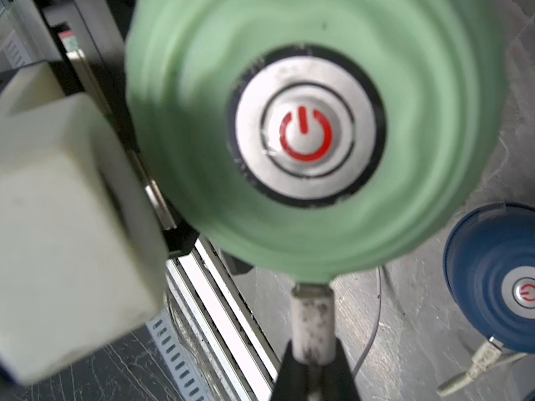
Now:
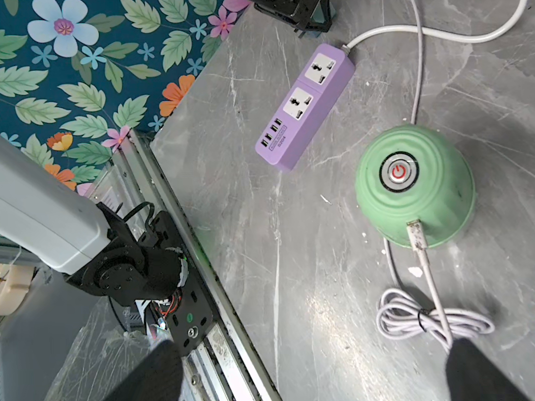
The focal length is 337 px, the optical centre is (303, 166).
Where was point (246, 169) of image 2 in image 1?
hidden
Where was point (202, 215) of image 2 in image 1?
hidden
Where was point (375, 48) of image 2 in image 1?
out of view
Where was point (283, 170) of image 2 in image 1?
hidden
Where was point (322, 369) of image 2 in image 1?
hidden
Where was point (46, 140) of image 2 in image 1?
out of view
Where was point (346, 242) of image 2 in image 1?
hidden
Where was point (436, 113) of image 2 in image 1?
hidden
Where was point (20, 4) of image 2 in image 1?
out of view
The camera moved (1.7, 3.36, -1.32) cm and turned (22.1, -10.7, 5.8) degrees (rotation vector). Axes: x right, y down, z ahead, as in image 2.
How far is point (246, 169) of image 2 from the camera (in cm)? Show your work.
In image 1: hidden, so can't triangulate
Estimated depth ≈ 48.3 cm
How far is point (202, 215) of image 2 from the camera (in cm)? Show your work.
In image 1: hidden, so can't triangulate
Estimated depth ≈ 49.9 cm
